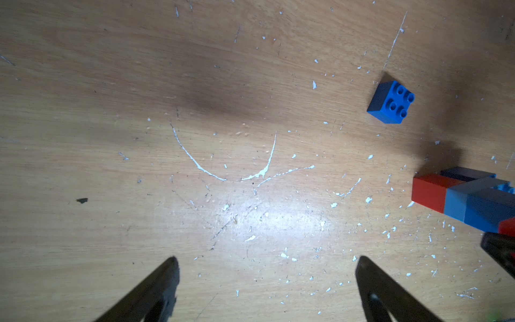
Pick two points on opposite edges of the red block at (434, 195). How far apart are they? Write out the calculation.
True size ≈ 4.4 cm
Endpoints: (431, 208), (440, 175)
Size in pixels = √((440 - 431)² + (208 - 175)²) = 34 px
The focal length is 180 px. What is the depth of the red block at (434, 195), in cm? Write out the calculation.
Distance = focal length × true size / size in pixels = 180 × 4.4 / 34 = 23.3 cm
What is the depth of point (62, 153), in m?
0.150
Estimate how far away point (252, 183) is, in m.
0.194
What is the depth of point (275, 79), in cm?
17.7
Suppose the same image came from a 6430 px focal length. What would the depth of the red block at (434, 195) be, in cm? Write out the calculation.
Distance = focal length × true size / size in pixels = 6430 × 4.4 / 34 = 832.1 cm
